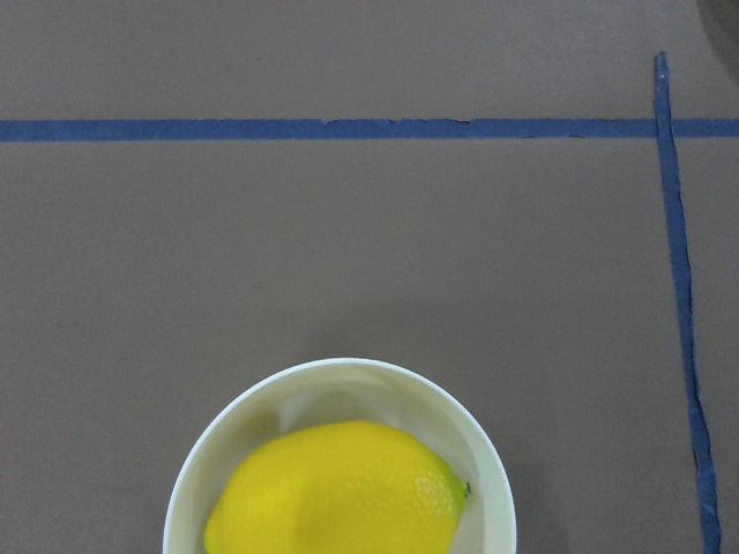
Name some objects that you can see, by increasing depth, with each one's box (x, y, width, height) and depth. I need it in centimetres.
1. yellow lemon: [204, 421, 265, 133]; 18.7 cm
2. white bowl: [163, 358, 353, 196]; 21.4 cm
3. blue tape: [0, 119, 739, 23]; 24.5 cm
4. blue tape: [655, 52, 67, 502]; 25.9 cm

